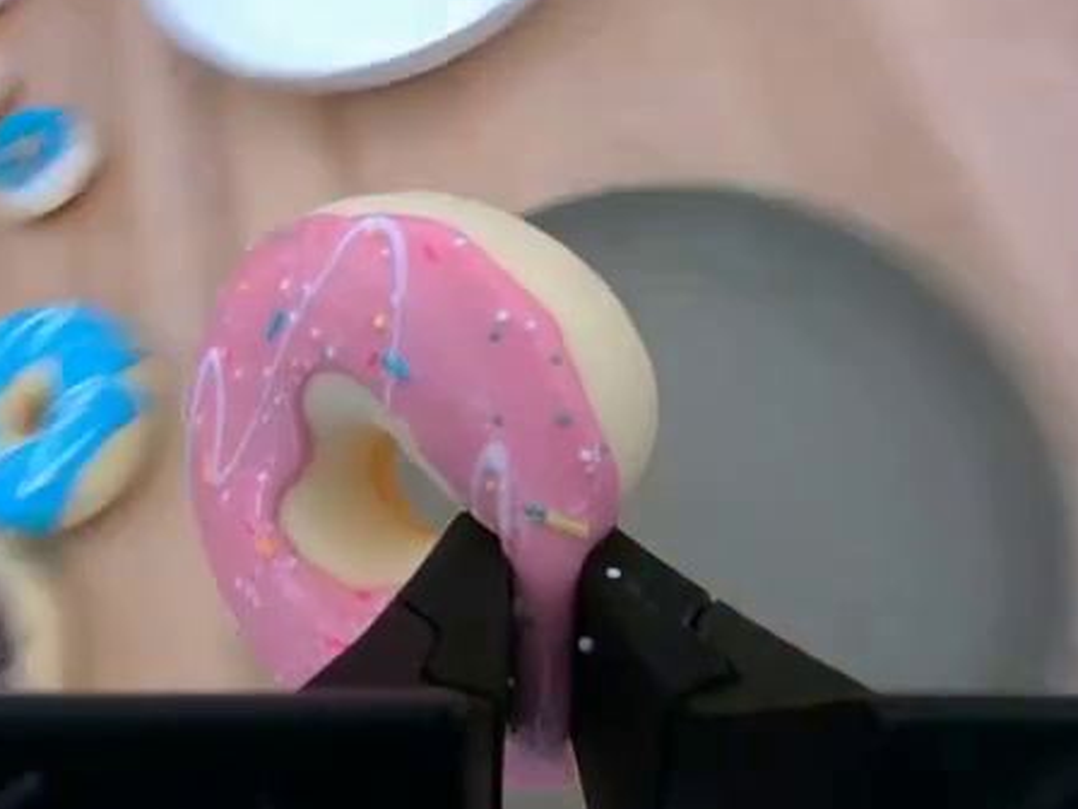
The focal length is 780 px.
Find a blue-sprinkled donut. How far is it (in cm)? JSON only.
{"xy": [44, 396], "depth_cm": 26.4}
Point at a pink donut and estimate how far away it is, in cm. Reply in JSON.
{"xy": [417, 333], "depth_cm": 9.2}
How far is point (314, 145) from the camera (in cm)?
29.6
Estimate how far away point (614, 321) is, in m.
0.094
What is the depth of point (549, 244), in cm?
9.8
